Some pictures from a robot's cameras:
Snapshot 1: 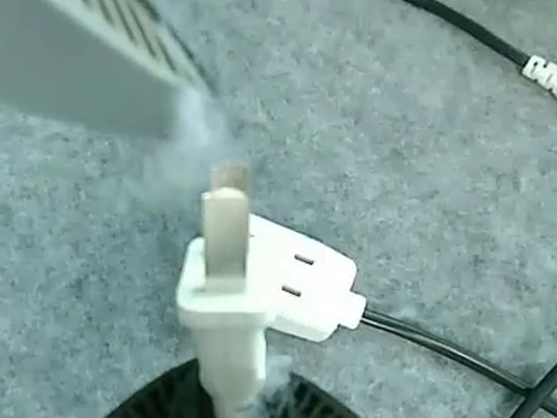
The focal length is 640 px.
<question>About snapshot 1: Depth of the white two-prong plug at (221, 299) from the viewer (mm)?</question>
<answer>92</answer>
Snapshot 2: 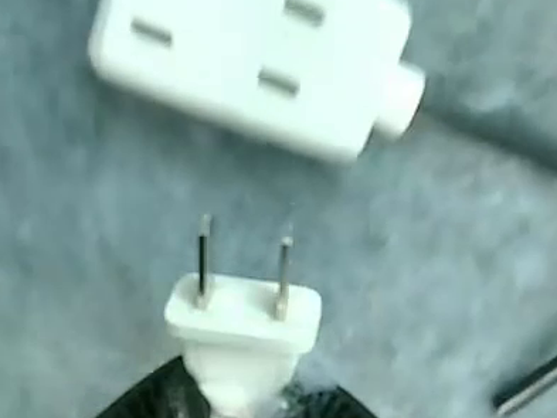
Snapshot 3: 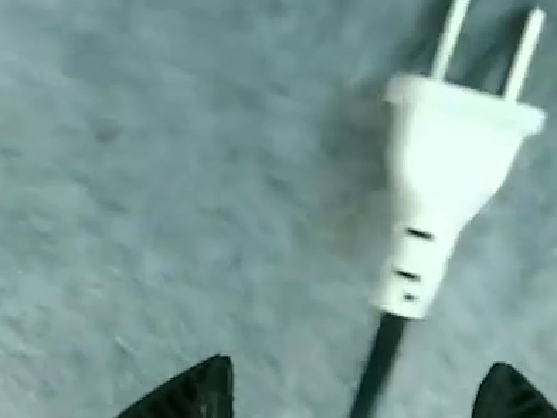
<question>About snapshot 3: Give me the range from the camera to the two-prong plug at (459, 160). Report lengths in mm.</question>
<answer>108</answer>
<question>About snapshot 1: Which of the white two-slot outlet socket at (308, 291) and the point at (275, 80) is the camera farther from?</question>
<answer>point at (275, 80)</answer>
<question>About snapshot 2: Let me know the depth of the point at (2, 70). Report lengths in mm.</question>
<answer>125</answer>
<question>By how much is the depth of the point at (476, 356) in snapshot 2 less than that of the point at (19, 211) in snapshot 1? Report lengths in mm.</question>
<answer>88</answer>
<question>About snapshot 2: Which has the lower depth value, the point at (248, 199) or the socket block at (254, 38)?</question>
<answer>socket block at (254, 38)</answer>
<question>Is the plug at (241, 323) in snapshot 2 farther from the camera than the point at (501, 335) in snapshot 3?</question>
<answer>no</answer>
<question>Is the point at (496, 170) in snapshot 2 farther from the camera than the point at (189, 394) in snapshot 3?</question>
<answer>yes</answer>
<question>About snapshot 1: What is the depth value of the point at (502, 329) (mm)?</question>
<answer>225</answer>
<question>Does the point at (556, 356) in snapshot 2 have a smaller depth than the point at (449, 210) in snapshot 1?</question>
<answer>yes</answer>
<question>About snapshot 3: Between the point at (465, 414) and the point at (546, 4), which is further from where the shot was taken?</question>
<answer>point at (465, 414)</answer>
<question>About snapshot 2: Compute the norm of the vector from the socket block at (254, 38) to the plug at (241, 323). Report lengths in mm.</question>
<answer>46</answer>
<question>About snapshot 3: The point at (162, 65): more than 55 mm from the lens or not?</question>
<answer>yes</answer>
